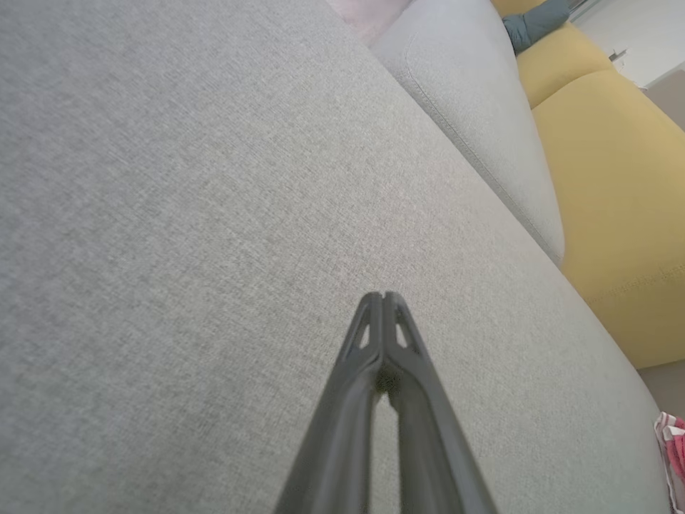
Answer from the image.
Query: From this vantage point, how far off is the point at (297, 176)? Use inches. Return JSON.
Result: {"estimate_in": 7.8}
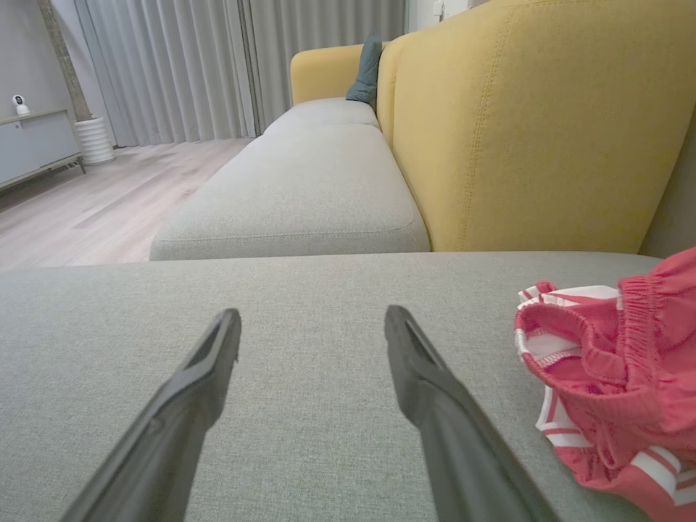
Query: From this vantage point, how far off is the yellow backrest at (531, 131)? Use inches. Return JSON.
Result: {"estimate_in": 20.6}
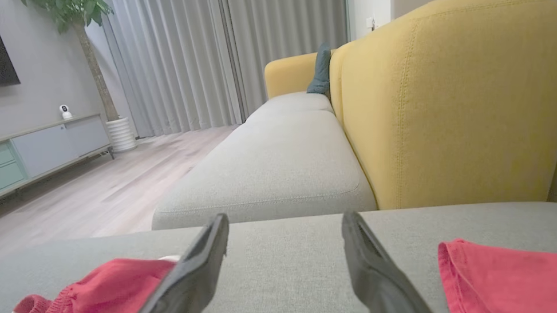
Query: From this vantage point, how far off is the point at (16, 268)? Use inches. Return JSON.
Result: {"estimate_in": 18.3}
